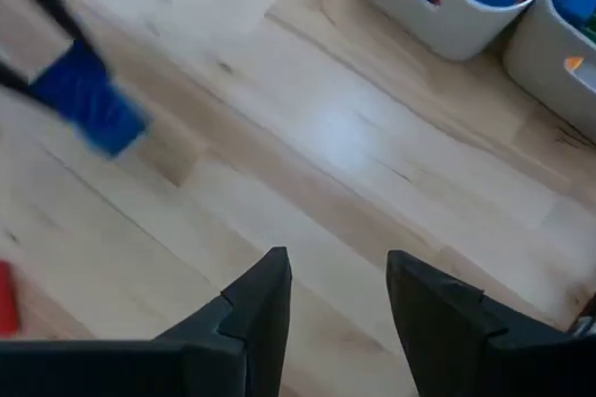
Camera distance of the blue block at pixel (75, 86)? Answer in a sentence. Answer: It's 21.3 centimetres away.
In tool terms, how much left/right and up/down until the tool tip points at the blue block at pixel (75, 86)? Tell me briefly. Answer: Roughly 14.5 centimetres to the left and 4.3 centimetres up.
